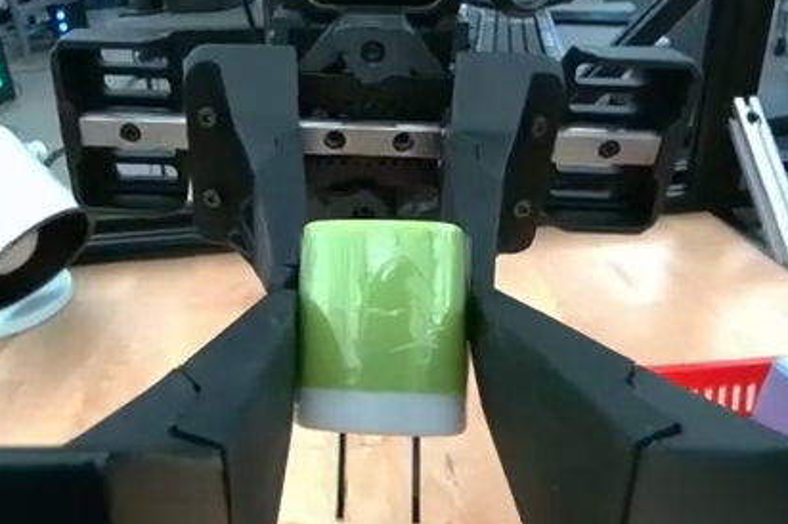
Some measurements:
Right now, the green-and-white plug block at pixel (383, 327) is 1 cm from the gripper tips.
